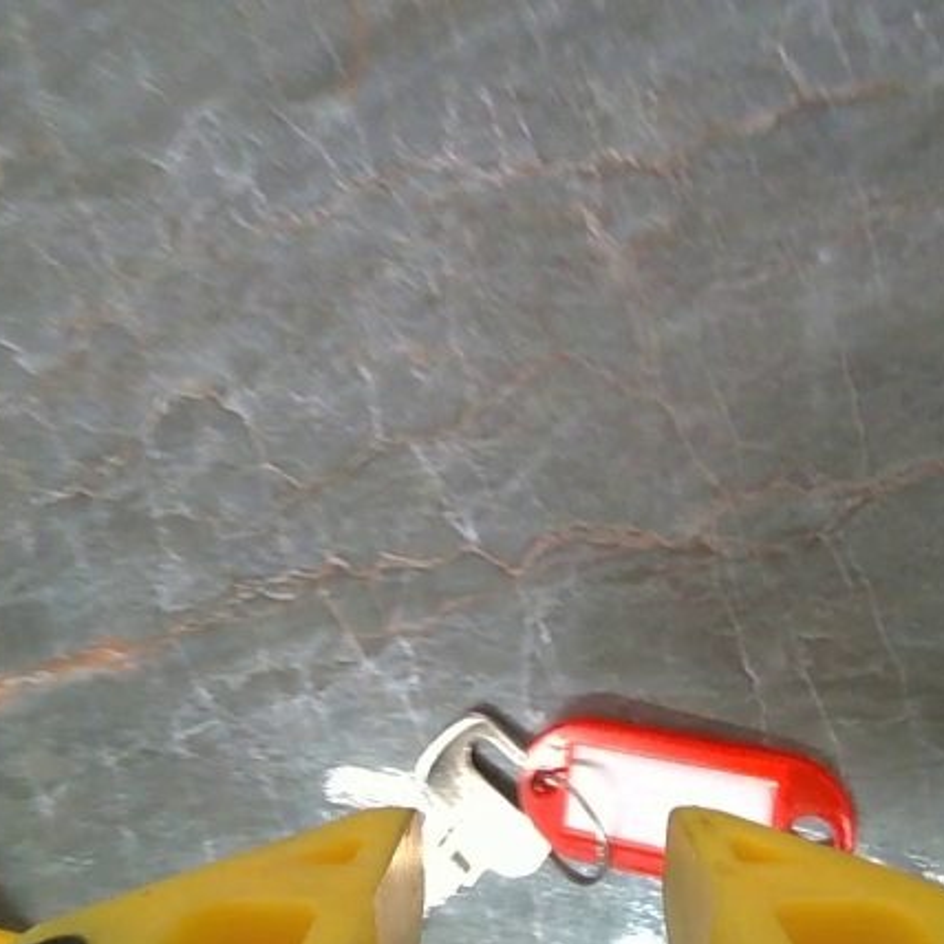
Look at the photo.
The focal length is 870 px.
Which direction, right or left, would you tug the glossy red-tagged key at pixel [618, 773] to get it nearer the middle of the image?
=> Left
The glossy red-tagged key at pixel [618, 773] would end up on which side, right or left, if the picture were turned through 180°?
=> Left
